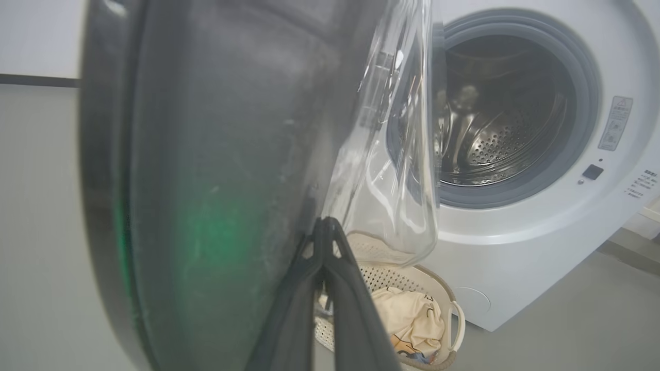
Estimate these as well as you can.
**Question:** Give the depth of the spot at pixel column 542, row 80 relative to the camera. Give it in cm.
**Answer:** I'd estimate 36.8 centimeters.

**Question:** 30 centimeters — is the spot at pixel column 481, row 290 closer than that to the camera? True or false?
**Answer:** False

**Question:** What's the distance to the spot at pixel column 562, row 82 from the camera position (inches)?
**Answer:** It's about 13.9 inches away.

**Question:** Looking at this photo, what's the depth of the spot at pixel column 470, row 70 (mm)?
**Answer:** Roughly 407 millimeters.

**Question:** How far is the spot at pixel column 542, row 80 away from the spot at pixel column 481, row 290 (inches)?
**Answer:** Straight line: 17.2 inches.

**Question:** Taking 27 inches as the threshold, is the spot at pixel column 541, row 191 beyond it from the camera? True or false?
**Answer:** False

